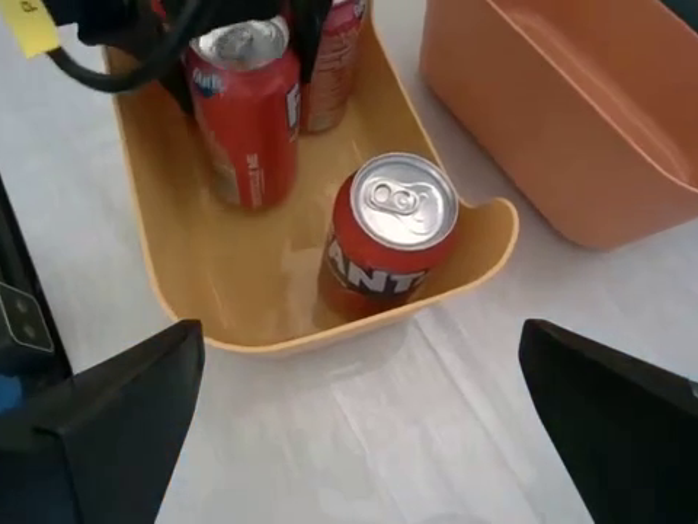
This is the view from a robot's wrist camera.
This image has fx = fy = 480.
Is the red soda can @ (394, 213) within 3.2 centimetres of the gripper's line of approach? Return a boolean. True
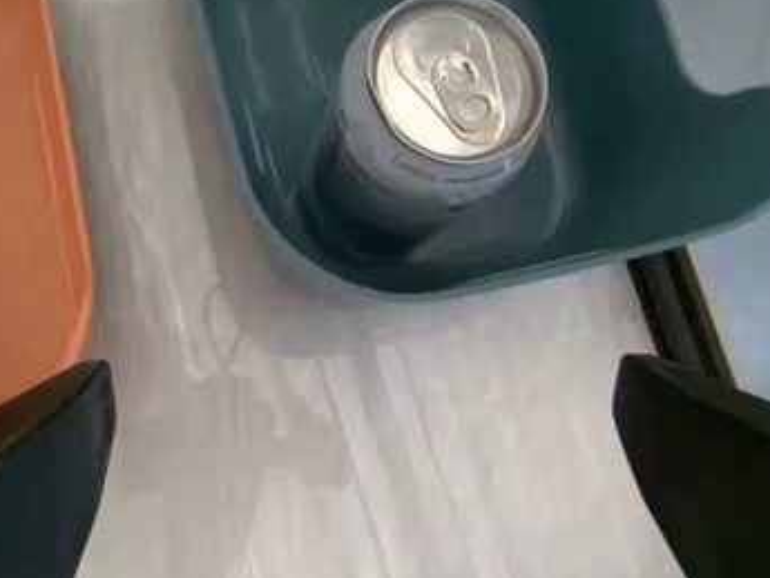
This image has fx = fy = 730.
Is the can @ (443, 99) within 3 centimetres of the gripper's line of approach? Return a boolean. False
